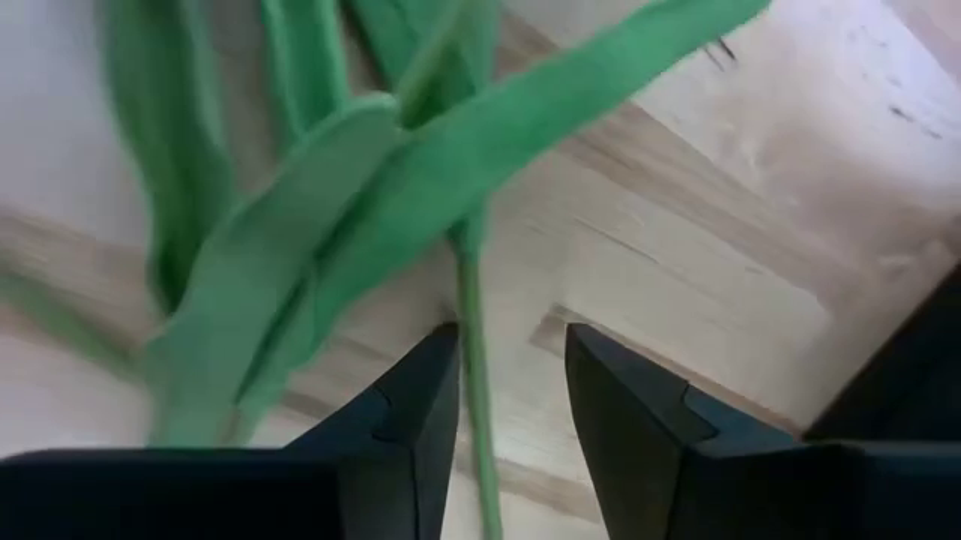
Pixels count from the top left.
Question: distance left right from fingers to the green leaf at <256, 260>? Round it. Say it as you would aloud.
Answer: left: five centimetres

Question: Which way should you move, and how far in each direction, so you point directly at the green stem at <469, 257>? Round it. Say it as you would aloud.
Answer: left: one centimetre; up: two centimetres

